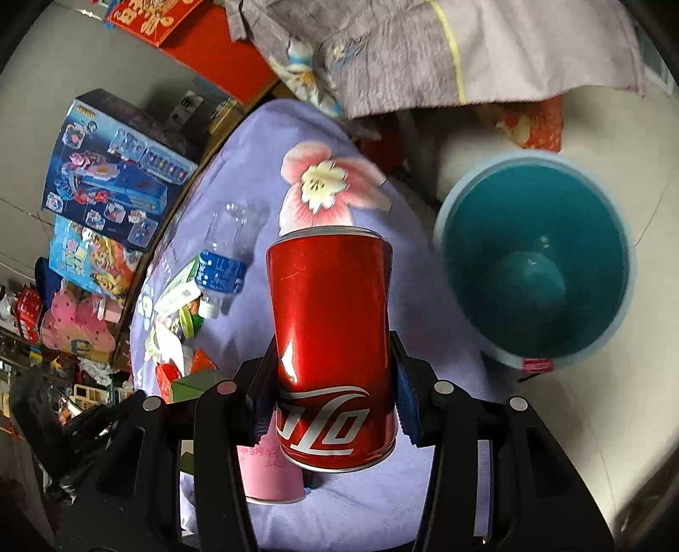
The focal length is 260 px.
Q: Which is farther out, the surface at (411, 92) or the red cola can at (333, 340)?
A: the surface at (411, 92)
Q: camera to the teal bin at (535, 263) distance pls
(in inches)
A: approximately 13.2 in
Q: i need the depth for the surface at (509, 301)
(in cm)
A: approximately 34.8 cm
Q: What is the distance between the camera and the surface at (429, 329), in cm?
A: approximately 18.1 cm
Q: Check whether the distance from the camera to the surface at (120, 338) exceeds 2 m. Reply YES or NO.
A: NO
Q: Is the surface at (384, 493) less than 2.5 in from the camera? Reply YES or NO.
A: NO
